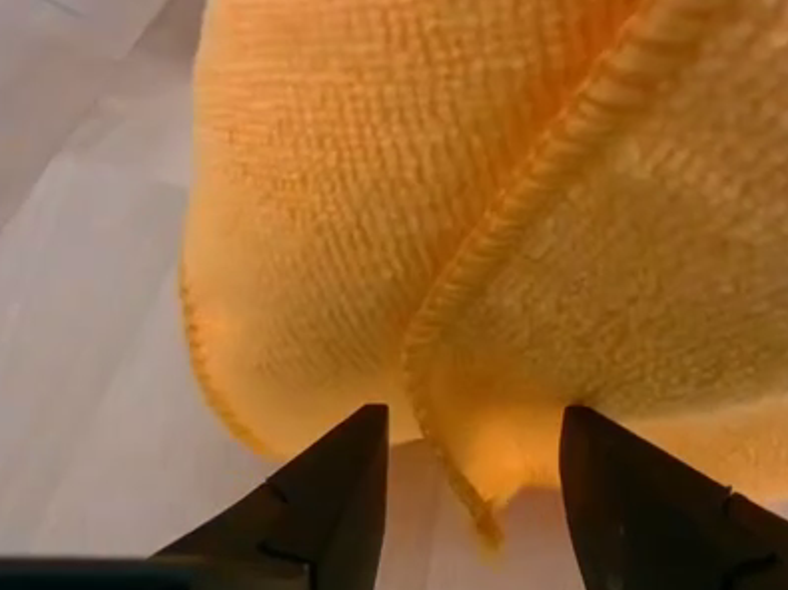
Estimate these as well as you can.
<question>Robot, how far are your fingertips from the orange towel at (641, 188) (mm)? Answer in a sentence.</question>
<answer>The straight-line distance between the gripper tips and the orange towel at (641, 188) is 51 mm.</answer>
